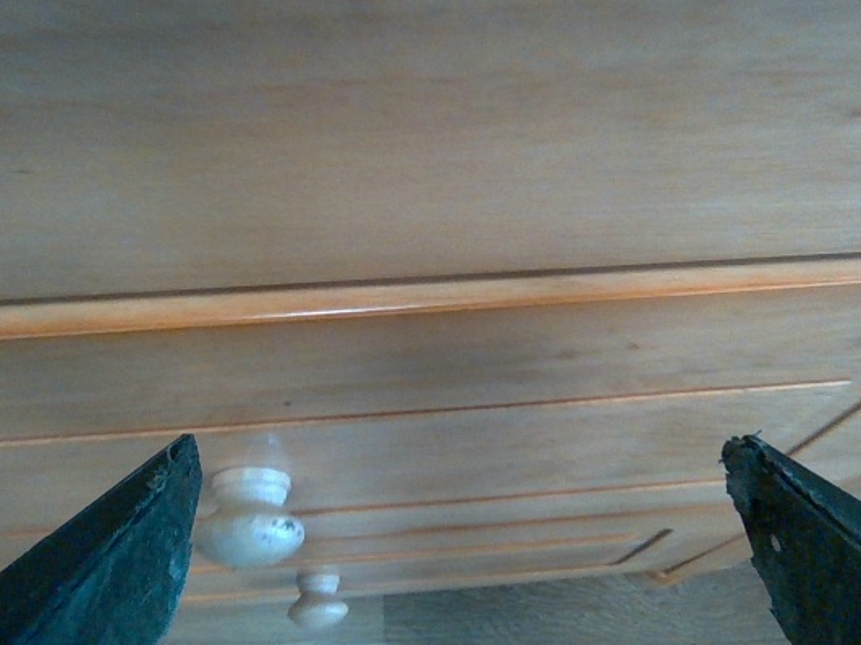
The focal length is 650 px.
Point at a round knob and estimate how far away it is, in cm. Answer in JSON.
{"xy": [251, 532], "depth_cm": 14.0}
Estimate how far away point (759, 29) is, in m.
0.060
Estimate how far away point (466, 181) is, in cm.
7.6
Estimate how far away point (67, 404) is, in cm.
11.1
